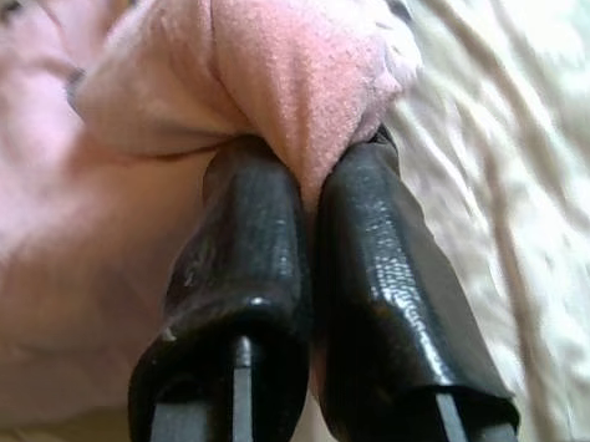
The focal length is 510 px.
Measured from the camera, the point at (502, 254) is 282mm away.
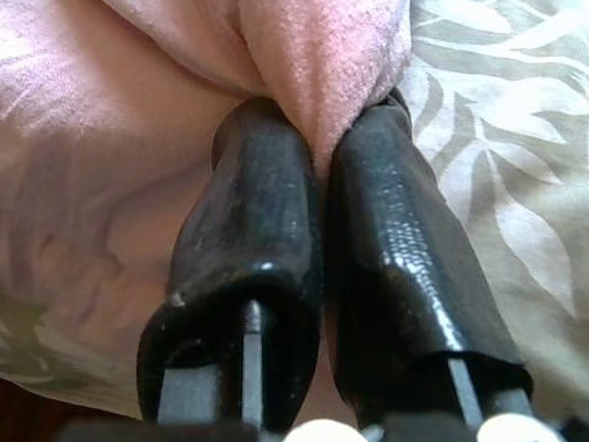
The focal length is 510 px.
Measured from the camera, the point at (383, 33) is 70mm away.
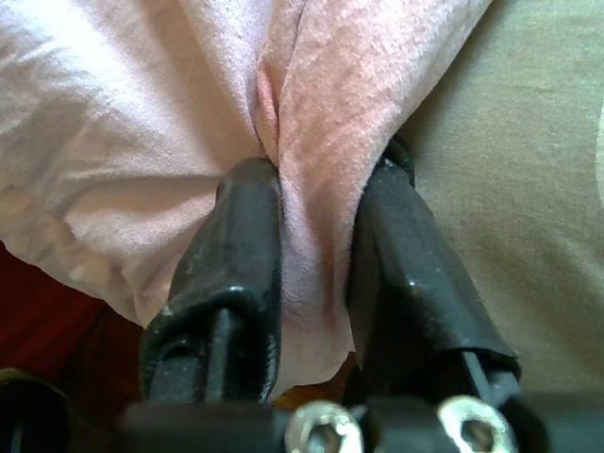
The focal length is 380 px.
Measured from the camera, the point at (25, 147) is 110mm away.
